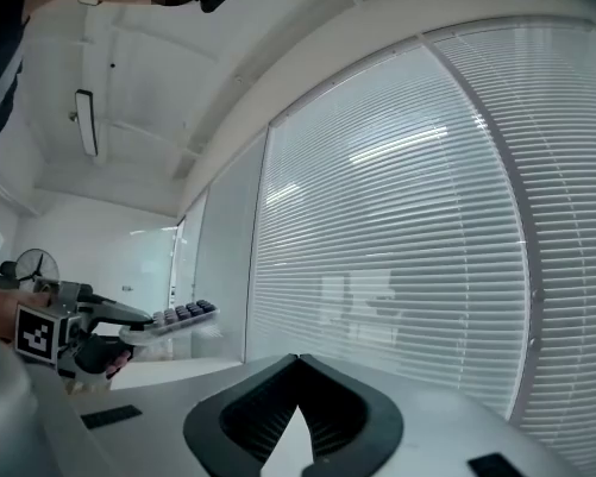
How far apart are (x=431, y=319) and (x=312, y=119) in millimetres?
959

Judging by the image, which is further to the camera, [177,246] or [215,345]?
[177,246]

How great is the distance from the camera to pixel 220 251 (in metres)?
1.215

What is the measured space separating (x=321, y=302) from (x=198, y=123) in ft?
8.960

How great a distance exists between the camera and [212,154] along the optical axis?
79.36 inches

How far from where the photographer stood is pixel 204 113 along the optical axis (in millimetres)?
1978

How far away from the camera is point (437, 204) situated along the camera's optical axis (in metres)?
0.393

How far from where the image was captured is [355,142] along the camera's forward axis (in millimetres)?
622

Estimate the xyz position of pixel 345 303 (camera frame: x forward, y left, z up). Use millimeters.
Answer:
(508, -145, -197)

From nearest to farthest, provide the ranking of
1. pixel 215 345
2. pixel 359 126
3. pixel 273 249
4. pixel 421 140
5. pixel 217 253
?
pixel 421 140 < pixel 359 126 < pixel 273 249 < pixel 215 345 < pixel 217 253

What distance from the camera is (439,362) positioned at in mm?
292

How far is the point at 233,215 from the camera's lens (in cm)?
117.7

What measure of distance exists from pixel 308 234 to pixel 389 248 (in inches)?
12.04

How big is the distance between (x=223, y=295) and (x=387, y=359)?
3.278 feet

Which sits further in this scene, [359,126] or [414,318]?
[359,126]

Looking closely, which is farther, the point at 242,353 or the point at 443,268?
the point at 242,353

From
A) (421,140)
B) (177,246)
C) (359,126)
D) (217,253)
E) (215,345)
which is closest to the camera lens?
(421,140)

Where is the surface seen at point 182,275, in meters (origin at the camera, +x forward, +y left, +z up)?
(1.981, 1.427, -0.419)

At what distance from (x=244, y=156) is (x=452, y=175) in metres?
1.297

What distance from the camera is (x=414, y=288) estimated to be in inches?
15.26

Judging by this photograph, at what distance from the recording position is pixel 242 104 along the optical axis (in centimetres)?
176.3

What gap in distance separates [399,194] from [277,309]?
611mm

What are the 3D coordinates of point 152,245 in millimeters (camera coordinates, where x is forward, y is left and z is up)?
(2561, 2412, -50)
